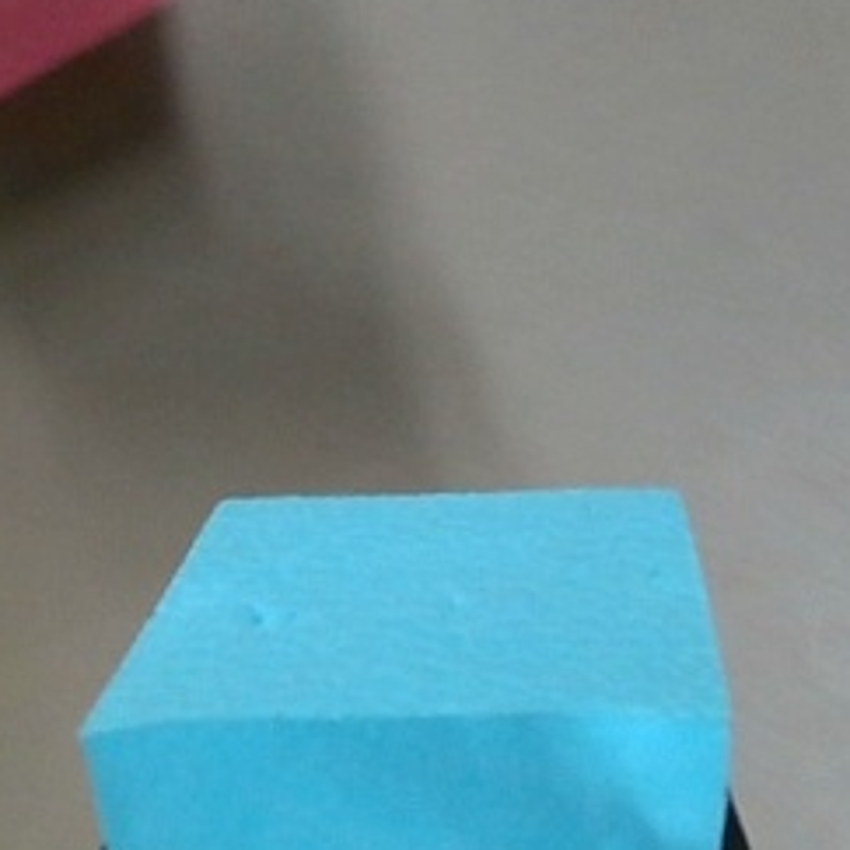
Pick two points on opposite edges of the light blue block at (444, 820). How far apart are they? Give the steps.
Physical size ≈ 5.5 cm
Edges: (103, 820), (722, 820)
Size in pixels = 722 - 103 = 619 px
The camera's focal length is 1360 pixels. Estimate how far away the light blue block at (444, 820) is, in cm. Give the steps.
Distance = focal length · physical size / size in pixels = 1360 · 5.5 / 619 = 12.1 cm
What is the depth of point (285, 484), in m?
0.289
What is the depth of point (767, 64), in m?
0.289
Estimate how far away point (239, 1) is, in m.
0.287
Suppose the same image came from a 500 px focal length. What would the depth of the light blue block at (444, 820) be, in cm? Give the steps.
Distance = focal length · physical size / size in pixels = 500 · 5.5 / 619 = 4.4 cm
